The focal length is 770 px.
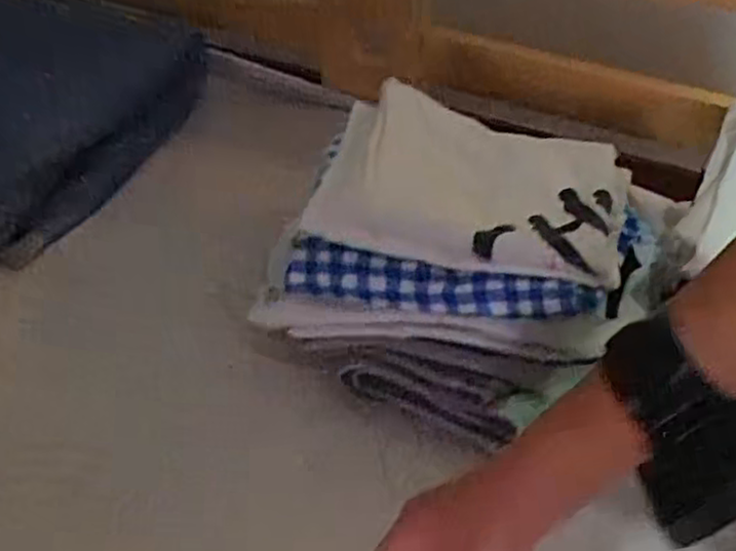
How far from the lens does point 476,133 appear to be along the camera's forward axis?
57.9cm

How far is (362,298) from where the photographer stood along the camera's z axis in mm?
563

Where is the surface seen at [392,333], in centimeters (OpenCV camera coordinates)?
(2.0, 4.3, 56.6)

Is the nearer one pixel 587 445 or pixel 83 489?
pixel 587 445

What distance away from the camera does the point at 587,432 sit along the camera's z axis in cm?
32.6

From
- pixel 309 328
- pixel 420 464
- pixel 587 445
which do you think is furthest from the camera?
pixel 309 328

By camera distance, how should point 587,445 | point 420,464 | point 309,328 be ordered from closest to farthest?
point 587,445, point 420,464, point 309,328

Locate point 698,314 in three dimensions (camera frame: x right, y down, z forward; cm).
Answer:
(14.0, 1.7, 30.8)

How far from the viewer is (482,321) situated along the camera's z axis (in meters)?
0.552

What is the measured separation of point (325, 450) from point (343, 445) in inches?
0.51

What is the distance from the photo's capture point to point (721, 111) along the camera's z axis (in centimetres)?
63.5

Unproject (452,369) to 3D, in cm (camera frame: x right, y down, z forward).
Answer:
(6.2, 6.8, 55.1)

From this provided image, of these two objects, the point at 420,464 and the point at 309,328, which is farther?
the point at 309,328

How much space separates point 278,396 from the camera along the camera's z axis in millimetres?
583

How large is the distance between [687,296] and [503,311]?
0.219m

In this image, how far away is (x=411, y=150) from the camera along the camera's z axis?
22.13 inches

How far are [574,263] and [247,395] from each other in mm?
260

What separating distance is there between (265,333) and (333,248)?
93mm

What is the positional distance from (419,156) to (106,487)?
314mm

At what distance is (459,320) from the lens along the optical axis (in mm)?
553

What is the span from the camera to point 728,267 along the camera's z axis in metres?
0.304

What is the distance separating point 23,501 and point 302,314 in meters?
0.216

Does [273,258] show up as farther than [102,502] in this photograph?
Yes
